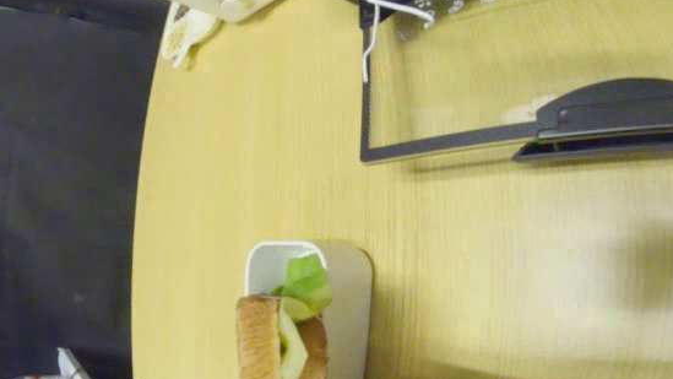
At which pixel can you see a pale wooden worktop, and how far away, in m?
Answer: [248, 153], 0.33 m
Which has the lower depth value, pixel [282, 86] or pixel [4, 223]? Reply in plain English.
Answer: Between pixel [282, 86] and pixel [4, 223], the one that comes first in depth is pixel [282, 86].
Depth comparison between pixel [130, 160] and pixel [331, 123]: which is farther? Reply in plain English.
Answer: Of pixel [130, 160] and pixel [331, 123], the more remote from the camera is pixel [130, 160].
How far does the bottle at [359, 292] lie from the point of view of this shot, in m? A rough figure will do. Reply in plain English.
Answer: There isn't a bottle in this view.
